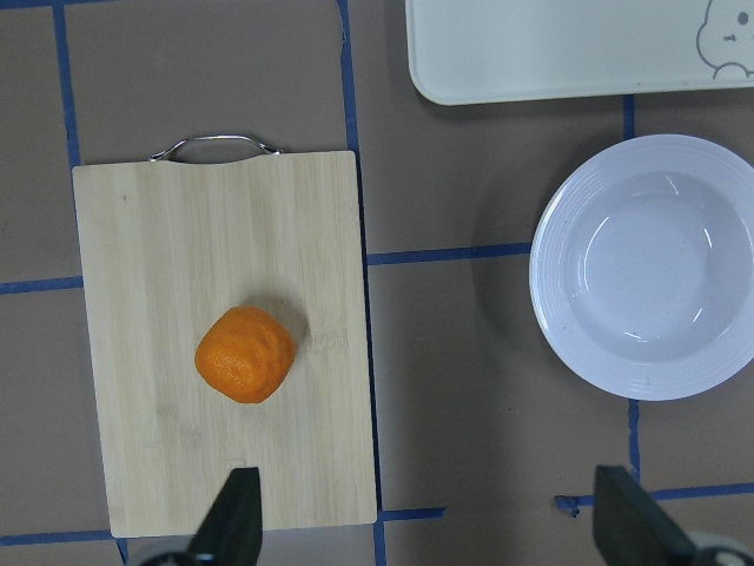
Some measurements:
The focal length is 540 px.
**Question:** Identify whether the orange is left or right of the gripper in the image.
**Answer:** left

**Question:** How far must the jaws travel forward to reach the level of the orange (millimeters)?
**Answer:** 267

